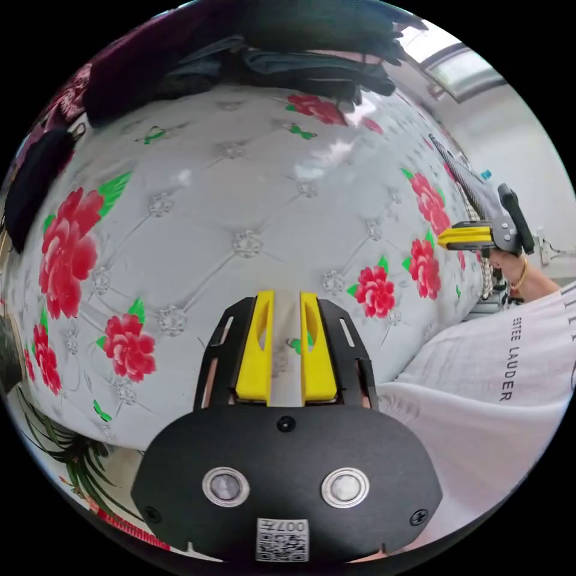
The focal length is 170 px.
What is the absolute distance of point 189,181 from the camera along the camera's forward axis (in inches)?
6.03

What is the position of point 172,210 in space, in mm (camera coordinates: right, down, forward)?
(-130, -91, 148)

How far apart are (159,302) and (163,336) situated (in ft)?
0.117

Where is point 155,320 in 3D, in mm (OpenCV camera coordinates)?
(-140, 29, 141)

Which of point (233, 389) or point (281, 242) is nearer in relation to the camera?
point (233, 389)

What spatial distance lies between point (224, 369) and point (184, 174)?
219mm

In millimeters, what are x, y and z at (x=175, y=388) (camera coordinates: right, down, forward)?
(-122, 102, 139)

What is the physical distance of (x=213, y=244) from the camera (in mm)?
161

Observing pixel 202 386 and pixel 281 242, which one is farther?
pixel 281 242

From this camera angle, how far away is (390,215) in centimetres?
23.4

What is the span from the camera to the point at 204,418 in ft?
0.145

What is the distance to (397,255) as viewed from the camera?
229 millimetres

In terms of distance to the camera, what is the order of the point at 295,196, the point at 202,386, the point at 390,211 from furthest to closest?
the point at 390,211 → the point at 295,196 → the point at 202,386

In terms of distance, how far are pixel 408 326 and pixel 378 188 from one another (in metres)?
0.235

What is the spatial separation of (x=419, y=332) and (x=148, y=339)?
1.256ft

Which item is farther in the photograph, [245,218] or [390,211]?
[390,211]

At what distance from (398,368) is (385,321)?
0.084 metres

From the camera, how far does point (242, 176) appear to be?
6.76 inches

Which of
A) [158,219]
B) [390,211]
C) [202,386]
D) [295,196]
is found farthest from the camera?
[390,211]

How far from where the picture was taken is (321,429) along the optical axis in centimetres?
4.4

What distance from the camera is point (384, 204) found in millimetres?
233

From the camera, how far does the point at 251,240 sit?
0.173 meters

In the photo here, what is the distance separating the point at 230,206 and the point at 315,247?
0.351ft
